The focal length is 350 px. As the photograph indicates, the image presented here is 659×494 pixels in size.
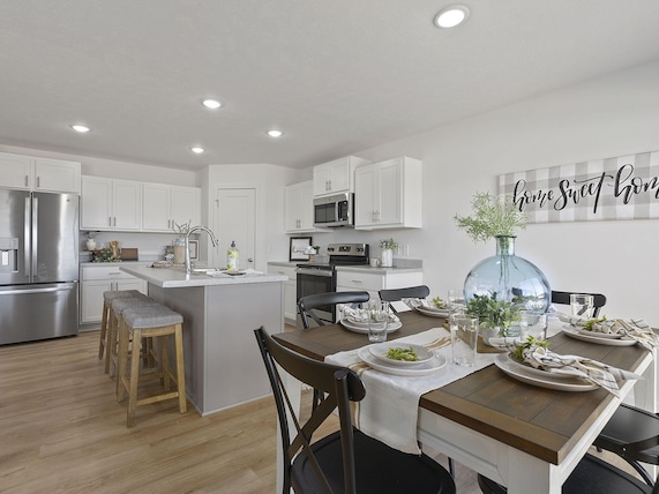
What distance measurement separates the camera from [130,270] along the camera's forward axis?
3002mm

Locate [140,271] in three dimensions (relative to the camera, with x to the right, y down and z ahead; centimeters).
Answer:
(-158, 21, 284)

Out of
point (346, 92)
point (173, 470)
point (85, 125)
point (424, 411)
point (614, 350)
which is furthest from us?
point (85, 125)

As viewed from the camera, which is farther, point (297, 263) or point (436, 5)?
point (297, 263)

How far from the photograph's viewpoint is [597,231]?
2.67 metres

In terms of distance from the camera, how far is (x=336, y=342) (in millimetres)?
1333

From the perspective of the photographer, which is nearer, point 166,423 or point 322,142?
point 166,423

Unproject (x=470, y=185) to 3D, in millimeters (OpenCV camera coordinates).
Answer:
(1388, -610, 3442)

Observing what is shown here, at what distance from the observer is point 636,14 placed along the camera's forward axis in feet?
6.35

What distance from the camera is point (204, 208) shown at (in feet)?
18.0

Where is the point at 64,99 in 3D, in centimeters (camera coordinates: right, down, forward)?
(-233, -129, 298)

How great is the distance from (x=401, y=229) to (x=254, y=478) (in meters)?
2.98

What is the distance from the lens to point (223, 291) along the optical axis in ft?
7.84

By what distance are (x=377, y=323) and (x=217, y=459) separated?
131cm

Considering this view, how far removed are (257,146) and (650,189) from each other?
3.81 metres

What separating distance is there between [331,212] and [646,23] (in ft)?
10.5

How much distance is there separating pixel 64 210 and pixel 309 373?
461cm

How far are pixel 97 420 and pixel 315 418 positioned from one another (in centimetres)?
210

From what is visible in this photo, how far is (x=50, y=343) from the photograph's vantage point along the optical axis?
3949mm

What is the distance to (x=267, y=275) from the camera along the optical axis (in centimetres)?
260

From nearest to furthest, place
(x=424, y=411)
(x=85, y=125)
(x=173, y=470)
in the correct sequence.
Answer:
(x=424, y=411) → (x=173, y=470) → (x=85, y=125)

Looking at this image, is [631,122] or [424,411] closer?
[424,411]

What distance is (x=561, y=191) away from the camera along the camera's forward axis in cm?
283
